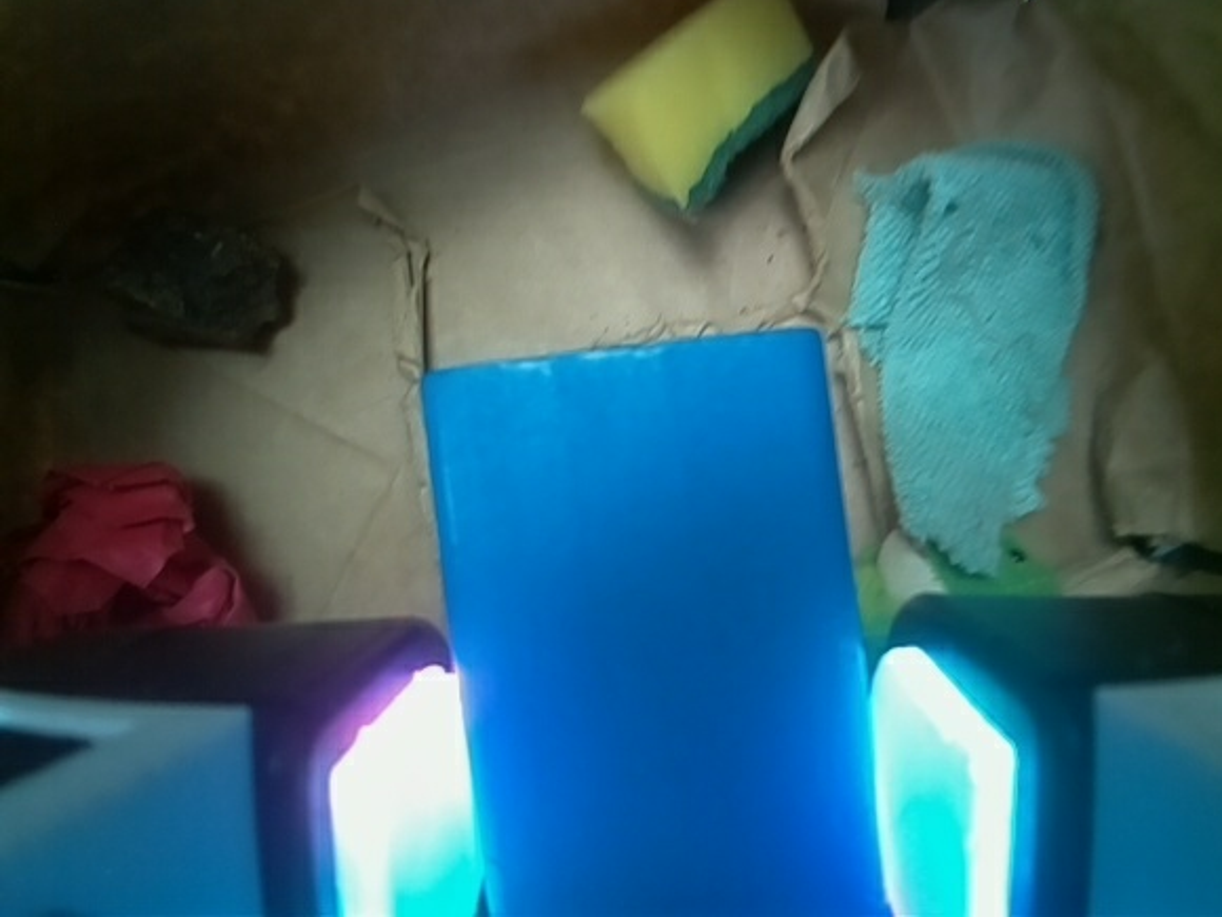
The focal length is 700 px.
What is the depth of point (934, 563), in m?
0.17
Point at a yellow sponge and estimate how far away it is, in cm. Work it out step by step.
Position in the image: (723, 74)
Edge pixels: (671, 32), (755, 135)
Size in pixels = √((755 − 671)² + (135 − 32)²) = 133 px
Real size ≈ 2.9 cm
Distance = focal length × real size / size in pixels = 700 × 2.9 / 133 = 15.3 cm
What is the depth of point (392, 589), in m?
0.17
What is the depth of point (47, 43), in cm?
12.3
